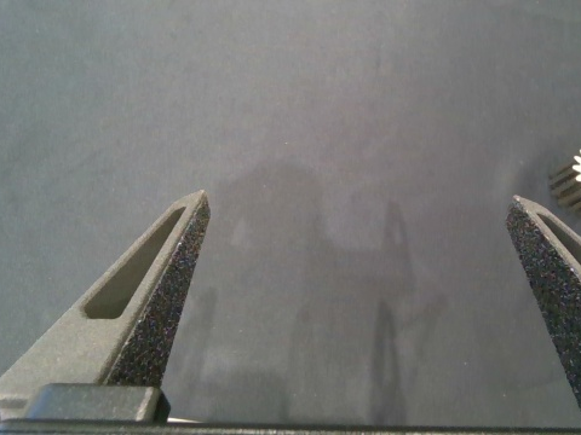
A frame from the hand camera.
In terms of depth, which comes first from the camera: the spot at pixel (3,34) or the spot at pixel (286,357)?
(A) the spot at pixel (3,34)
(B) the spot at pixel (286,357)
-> (B)
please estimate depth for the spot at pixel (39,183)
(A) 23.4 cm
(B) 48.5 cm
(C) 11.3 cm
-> (A)
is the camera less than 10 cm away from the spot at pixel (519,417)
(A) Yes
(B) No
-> (B)
